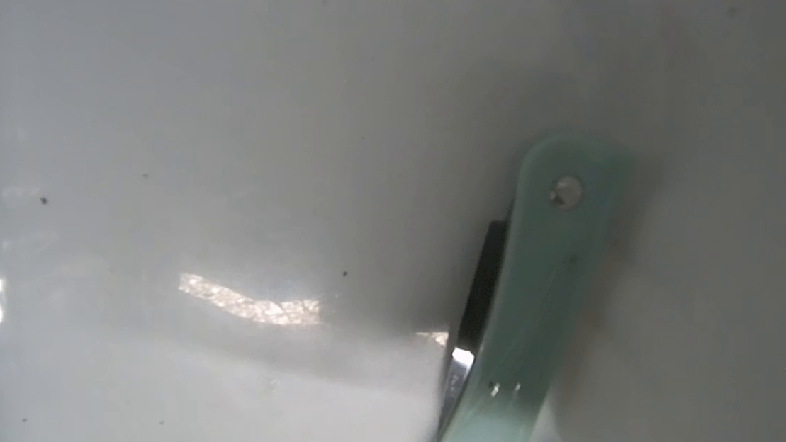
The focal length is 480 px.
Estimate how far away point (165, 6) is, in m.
0.088
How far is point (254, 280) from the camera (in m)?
0.109
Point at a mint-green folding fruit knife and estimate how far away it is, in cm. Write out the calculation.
Pixel: (541, 250)
Opposite edges: (465, 309), (565, 343)
Size in the image = sqrt((565 - 465)**2 + (343 - 309)**2) = 106 px
Physical size ~ 2.3 cm
Depth = focal length * physical size / size in the image = 480 * 2.3 / 106 = 10.4 cm
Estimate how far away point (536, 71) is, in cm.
9.2
